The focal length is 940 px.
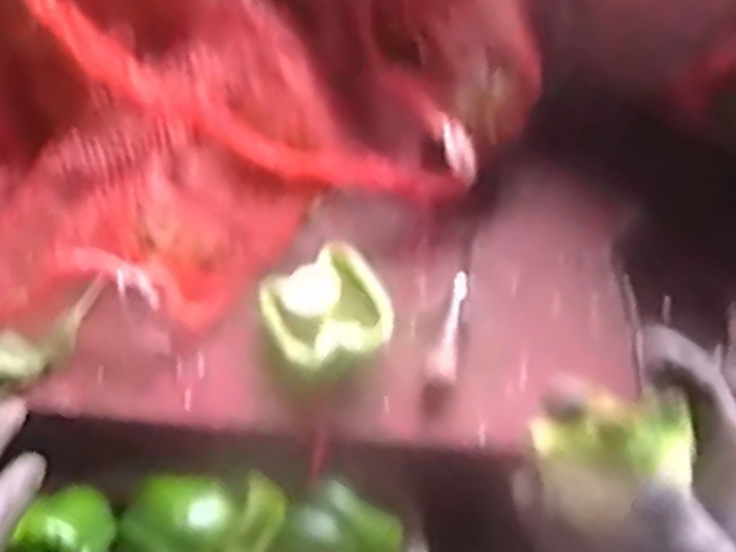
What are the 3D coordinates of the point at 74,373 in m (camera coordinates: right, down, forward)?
(-0.211, 0.070, 0.652)

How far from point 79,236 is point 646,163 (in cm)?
50.0

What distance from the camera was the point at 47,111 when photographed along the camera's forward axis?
75.8 centimetres

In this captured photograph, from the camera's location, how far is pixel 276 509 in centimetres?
64.4

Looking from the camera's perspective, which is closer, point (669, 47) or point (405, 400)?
point (405, 400)

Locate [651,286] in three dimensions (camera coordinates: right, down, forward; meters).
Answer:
(0.217, 0.011, 0.764)

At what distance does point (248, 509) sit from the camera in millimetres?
644

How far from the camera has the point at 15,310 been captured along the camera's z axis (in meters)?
0.669

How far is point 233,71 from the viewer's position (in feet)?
2.451

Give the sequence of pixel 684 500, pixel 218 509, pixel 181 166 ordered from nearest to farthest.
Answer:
1. pixel 684 500
2. pixel 218 509
3. pixel 181 166

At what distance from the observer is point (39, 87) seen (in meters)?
0.761

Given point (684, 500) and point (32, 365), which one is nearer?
point (684, 500)

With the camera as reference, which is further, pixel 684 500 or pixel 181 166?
pixel 181 166

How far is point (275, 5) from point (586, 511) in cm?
57.9

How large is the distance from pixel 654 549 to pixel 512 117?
493 mm

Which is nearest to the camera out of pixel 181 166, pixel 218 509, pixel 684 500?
pixel 684 500

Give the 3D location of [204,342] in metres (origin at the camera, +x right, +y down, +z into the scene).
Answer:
(-0.121, 0.049, 0.685)

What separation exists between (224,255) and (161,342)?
8.7cm

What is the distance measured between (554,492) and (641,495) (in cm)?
3.1

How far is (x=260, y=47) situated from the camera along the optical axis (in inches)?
29.86

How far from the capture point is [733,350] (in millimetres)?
718

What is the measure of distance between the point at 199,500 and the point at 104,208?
0.756ft

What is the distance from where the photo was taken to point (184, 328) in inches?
26.90
